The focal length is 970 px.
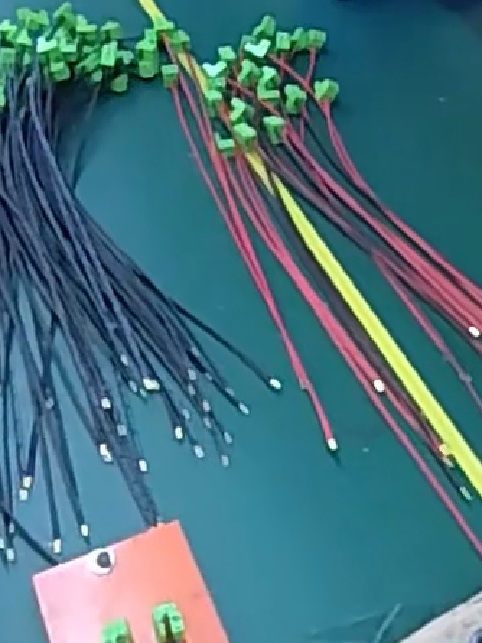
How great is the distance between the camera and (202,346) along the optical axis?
1.818 ft

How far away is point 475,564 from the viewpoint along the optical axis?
0.460m

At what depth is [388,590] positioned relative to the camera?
459mm

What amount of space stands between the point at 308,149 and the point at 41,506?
0.314m

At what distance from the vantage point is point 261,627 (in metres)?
0.457

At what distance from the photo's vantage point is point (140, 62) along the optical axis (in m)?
0.725

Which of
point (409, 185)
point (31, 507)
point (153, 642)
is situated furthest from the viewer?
point (409, 185)

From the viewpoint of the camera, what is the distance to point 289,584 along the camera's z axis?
46.7cm

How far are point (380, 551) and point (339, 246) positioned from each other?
220 millimetres

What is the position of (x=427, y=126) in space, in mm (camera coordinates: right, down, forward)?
(139, -145, 703)

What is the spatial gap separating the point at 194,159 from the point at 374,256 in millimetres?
151

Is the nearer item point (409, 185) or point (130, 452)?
point (130, 452)

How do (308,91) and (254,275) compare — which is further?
(308,91)

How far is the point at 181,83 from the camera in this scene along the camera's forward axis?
718mm

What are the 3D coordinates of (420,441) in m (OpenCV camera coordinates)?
(0.095, 0.063, 0.516)

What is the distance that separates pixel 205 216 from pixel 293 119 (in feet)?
0.372

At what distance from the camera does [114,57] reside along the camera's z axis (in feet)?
2.354

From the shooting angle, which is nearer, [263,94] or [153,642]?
[153,642]

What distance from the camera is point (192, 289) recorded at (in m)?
0.591

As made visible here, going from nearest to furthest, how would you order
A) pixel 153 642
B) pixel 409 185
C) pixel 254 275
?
pixel 153 642, pixel 254 275, pixel 409 185

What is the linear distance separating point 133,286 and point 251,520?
17.0 cm

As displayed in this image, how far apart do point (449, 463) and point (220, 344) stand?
143 millimetres

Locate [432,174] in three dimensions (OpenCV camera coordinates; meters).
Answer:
(0.136, -0.105, 0.676)
